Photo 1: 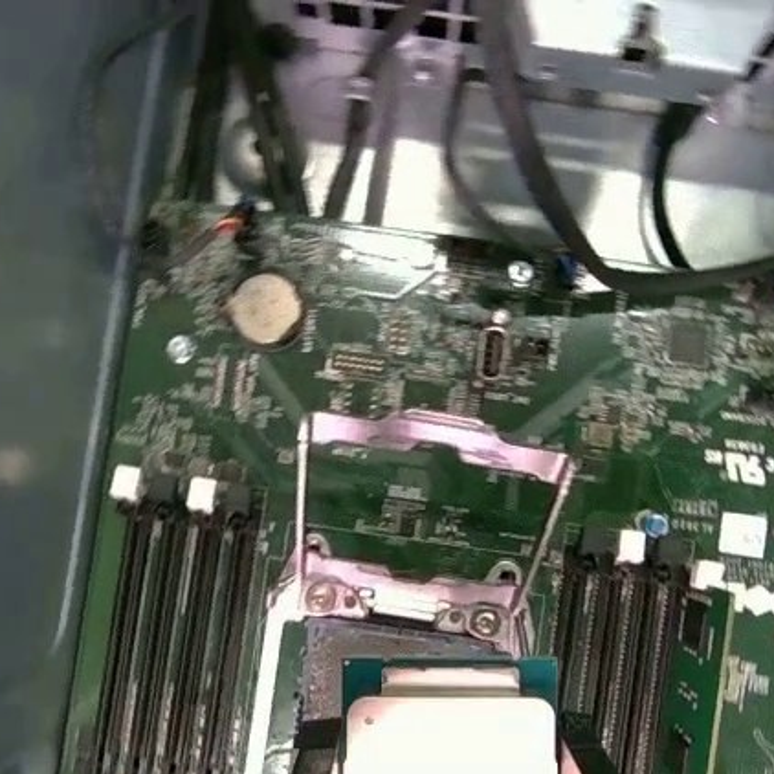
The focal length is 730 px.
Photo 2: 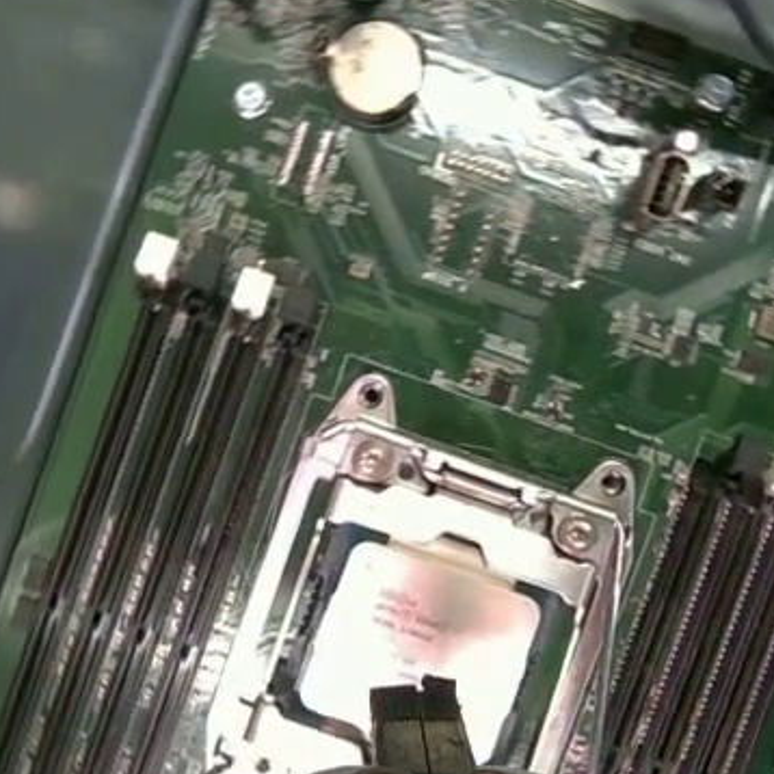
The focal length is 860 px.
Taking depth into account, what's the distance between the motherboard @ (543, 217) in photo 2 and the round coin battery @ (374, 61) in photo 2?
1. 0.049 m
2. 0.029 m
1

